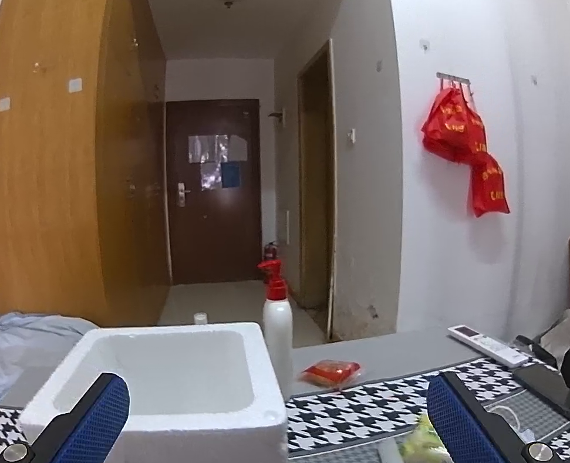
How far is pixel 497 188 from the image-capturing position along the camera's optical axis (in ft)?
4.89

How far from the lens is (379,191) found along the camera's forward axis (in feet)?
5.59

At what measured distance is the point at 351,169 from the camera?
79.43 inches

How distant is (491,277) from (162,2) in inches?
115.98

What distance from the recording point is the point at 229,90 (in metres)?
3.84

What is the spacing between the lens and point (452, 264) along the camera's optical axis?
1577mm

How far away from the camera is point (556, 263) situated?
178.2 cm

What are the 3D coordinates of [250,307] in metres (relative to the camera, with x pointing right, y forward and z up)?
(-0.311, 3.185, -0.677)

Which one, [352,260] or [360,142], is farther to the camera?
[352,260]

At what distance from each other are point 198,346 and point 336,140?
6.738 feet

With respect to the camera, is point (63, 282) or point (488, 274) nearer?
point (63, 282)

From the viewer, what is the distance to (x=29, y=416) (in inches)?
6.58

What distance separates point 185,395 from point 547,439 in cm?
45.3

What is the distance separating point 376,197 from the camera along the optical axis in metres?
1.73

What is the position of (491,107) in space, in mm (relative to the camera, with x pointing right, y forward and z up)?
(1039, 1549, 654)

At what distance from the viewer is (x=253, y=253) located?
409.0 cm

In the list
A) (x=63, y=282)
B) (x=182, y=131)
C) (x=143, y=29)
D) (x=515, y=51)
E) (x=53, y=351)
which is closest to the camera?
(x=53, y=351)

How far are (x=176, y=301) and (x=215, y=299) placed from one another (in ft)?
1.27

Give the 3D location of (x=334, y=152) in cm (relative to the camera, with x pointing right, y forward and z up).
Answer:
(31.6, 225.2, 50.3)

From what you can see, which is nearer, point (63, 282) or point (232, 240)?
point (63, 282)

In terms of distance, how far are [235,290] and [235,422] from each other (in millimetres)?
3600

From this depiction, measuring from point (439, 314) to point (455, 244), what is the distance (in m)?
0.34

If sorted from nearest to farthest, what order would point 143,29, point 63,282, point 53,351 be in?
1. point 53,351
2. point 63,282
3. point 143,29
